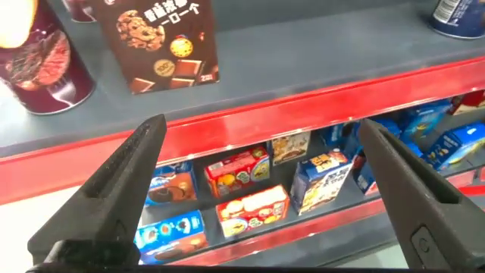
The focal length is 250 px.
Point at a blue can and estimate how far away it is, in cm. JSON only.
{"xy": [457, 20], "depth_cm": 30.2}
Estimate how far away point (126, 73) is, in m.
0.248
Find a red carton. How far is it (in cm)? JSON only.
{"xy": [233, 174], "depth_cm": 60.2}
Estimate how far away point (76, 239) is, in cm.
6.4
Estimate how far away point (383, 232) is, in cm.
88.0
